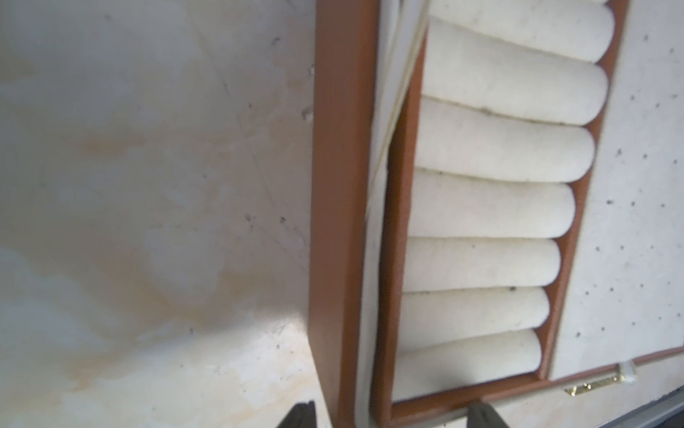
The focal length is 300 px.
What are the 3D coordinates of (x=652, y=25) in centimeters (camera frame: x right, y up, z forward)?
(9.0, 5.1, 8.0)

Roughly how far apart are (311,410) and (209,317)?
0.175ft

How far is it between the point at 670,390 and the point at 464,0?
0.403 m

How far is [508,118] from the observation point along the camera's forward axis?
0.078 meters

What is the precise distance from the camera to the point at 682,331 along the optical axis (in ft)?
0.332

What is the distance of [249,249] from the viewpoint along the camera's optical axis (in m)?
0.117

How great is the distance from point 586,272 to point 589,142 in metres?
0.039

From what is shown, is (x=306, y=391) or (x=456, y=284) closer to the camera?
(x=456, y=284)

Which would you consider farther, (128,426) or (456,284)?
(128,426)

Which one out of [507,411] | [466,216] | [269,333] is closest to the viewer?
[466,216]

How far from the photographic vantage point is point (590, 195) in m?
0.086

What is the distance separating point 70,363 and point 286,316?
0.229 ft

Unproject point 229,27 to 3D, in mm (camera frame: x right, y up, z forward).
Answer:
(-34, 54, 105)

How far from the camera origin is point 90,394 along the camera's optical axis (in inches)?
4.39

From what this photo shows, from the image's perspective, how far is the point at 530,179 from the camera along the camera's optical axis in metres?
0.081

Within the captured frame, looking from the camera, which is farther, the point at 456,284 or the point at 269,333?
the point at 269,333

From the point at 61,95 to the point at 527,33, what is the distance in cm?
12.8

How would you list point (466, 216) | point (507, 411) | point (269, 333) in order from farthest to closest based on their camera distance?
point (507, 411) > point (269, 333) > point (466, 216)

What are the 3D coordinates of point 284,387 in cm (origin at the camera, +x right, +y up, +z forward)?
(-2.5, -7.2, 13.0)

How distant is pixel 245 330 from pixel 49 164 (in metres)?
0.076

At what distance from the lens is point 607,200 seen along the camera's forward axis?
0.288 feet

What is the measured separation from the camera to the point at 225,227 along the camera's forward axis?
0.114 metres

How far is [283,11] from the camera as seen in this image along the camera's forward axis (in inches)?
4.25
